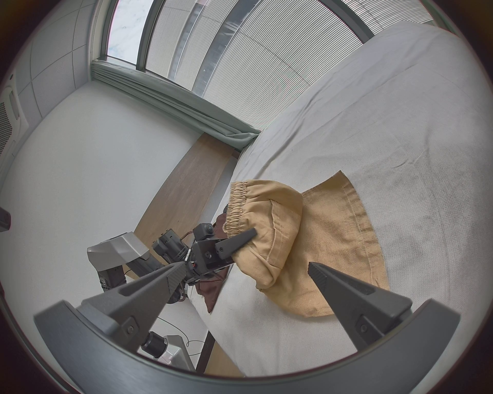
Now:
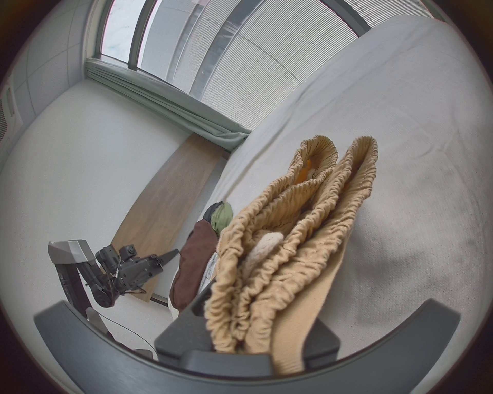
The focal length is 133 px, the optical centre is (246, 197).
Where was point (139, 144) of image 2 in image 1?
[152, 144]
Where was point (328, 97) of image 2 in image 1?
[335, 110]
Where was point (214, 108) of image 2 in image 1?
[224, 109]
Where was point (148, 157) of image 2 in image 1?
[163, 157]
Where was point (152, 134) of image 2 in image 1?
[165, 134]
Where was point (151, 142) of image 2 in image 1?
[164, 142]
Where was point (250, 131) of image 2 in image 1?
[259, 132]
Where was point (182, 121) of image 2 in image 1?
[194, 122]
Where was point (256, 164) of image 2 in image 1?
[272, 164]
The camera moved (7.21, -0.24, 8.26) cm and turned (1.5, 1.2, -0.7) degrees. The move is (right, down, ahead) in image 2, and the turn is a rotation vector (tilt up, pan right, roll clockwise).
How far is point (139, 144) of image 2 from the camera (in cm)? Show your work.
Same point in image 1: (152, 144)
Lens distortion: too large to triangulate
Depth ~ 93.3 cm
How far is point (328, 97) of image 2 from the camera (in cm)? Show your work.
Same point in image 1: (335, 110)
Lens distortion: too large to triangulate
Depth ~ 30.0 cm
